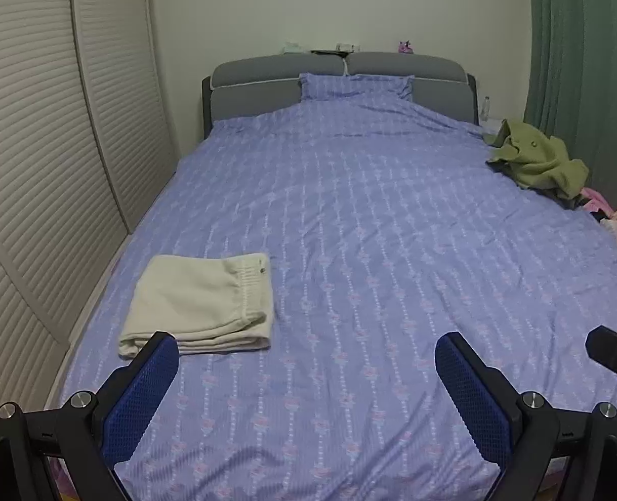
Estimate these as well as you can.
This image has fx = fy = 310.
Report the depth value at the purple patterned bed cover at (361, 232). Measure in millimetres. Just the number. 813
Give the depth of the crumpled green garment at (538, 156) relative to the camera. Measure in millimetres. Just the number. 1019
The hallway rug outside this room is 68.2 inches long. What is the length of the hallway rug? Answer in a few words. 68.2 inches
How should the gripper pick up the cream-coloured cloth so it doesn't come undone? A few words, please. Grip all the layers together
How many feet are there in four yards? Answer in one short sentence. There are 12 feet in four yards.
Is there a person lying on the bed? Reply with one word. No
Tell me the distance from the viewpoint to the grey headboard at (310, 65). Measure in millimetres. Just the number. 1764
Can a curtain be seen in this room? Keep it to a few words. Yes, on the right
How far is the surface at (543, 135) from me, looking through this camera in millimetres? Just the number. 1056
